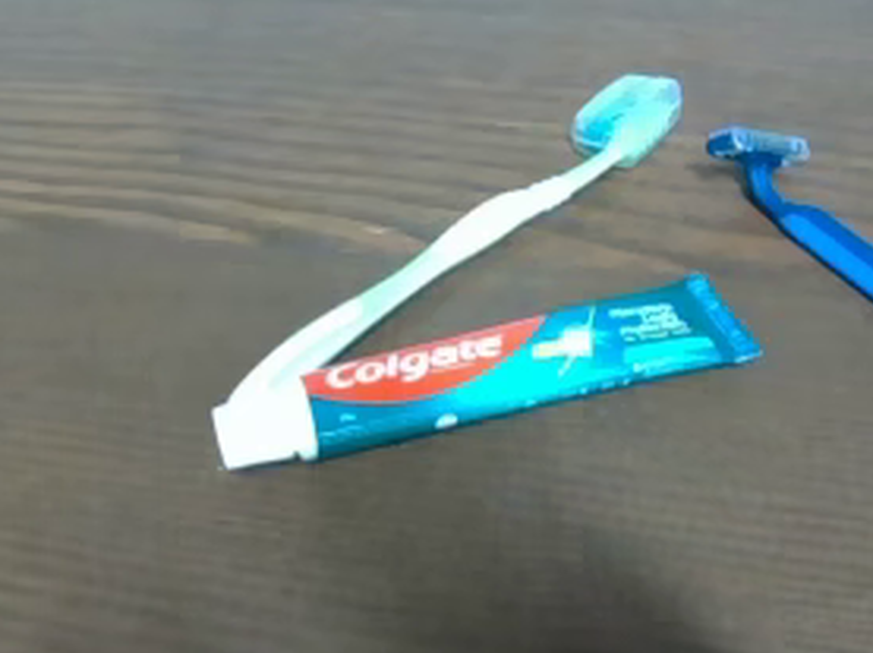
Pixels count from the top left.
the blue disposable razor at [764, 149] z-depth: 12.8 in
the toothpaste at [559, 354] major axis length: 5.6 in
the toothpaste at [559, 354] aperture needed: 0.9 in
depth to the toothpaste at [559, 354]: 10.6 in
